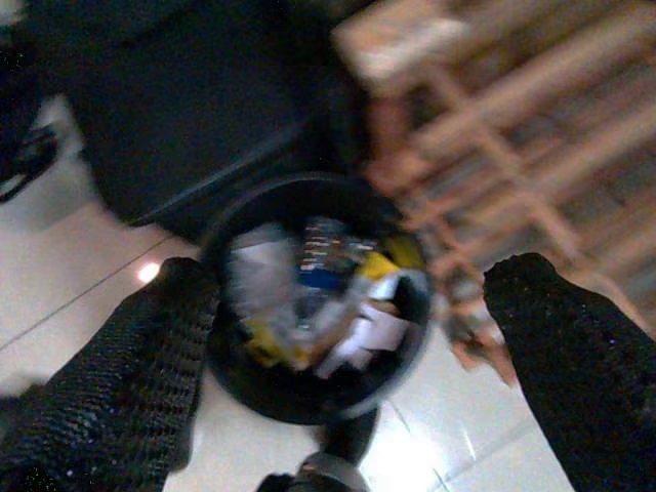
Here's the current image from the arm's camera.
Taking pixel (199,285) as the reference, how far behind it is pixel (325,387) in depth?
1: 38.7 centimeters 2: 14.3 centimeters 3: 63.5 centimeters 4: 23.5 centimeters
1: 38.7 centimeters
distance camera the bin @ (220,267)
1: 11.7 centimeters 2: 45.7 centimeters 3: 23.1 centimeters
2: 45.7 centimeters
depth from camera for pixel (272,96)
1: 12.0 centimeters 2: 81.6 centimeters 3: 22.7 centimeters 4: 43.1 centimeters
4: 43.1 centimeters
